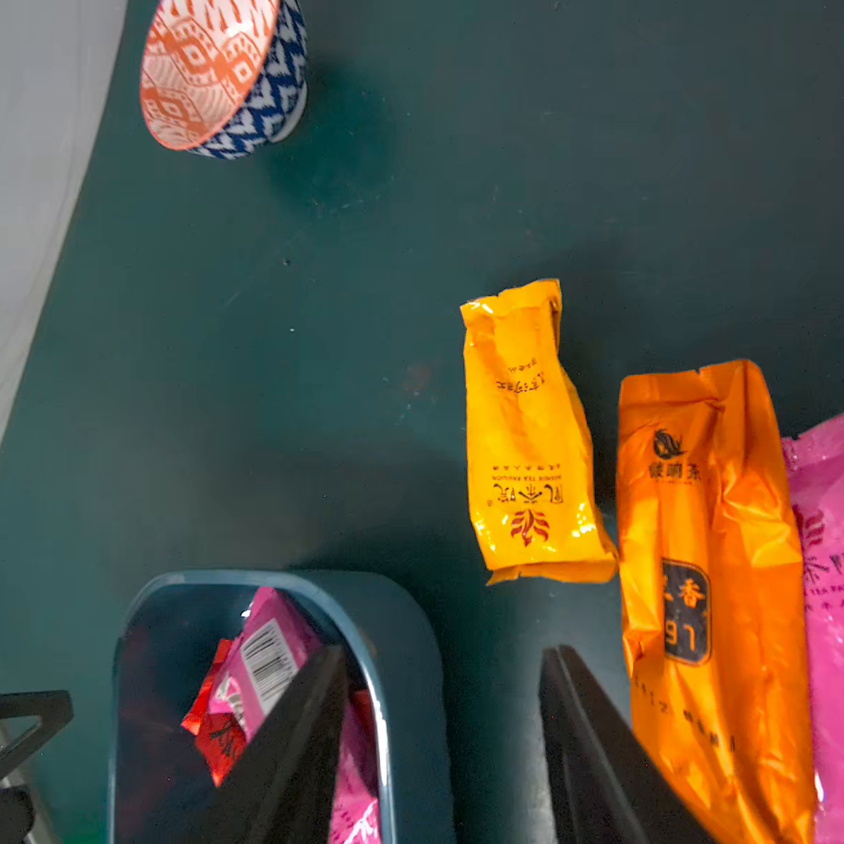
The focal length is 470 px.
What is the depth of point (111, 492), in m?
0.370
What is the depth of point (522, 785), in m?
0.200
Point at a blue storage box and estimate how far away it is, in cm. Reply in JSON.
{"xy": [185, 613], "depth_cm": 24.2}
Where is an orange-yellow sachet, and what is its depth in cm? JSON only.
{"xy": [710, 570], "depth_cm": 14.3}
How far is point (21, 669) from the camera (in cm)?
40.6
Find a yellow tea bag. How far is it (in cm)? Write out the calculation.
Location: (532, 484)
Opposite edges: (493, 296), (552, 577)
Size in pixels = sqrt((552 - 493)^2 + (577 - 296)^2) = 287 px
Physical size ≈ 10.6 cm
Distance from the camera = focal length * physical size / size in pixels = 470 * 10.6 / 287 = 17.4 cm
